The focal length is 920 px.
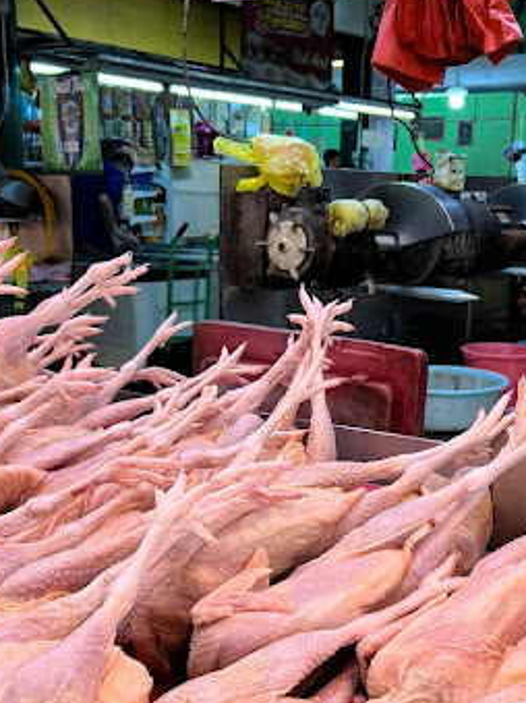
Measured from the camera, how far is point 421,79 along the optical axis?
3.72 meters

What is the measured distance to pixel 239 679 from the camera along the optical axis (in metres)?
1.35

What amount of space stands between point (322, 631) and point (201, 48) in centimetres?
1215

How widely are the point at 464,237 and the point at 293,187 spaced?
55.0 inches

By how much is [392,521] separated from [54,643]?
67cm

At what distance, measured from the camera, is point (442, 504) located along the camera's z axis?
5.54ft

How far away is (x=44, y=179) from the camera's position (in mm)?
8237

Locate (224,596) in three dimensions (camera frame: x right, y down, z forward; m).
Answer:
(-0.07, 0.43, 1.59)

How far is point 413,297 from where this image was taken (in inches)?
198

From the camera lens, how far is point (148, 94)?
11.9 meters

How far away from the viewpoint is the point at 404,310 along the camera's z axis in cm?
515

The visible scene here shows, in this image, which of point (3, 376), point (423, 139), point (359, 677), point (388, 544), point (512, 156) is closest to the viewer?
point (359, 677)

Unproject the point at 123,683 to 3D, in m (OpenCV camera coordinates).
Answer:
(-0.21, 0.50, 1.37)

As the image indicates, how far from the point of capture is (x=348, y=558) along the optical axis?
166 cm

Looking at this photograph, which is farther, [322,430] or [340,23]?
[340,23]

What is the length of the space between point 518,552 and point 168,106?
11.1m

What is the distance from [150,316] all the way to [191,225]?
3.30m

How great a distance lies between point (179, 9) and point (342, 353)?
10.6 metres

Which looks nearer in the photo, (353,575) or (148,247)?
(353,575)

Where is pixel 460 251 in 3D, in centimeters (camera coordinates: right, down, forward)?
(114, -56, 536)

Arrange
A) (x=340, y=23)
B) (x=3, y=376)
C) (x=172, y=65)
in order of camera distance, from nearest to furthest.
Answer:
(x=3, y=376) < (x=172, y=65) < (x=340, y=23)

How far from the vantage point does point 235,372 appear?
249 cm
